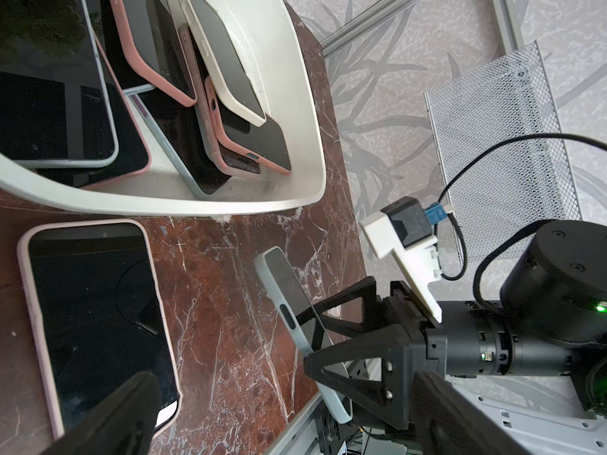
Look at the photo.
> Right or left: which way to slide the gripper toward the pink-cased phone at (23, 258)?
Left.
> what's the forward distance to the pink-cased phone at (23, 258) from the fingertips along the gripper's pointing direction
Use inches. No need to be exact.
3 in.
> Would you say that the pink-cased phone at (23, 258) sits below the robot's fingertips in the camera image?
No.
